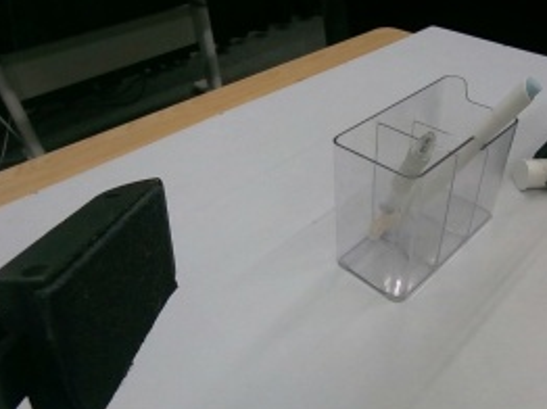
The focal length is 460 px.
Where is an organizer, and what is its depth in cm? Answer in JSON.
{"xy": [418, 176], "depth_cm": 23.6}
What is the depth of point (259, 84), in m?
0.608
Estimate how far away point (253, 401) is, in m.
0.254
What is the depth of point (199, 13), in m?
1.738
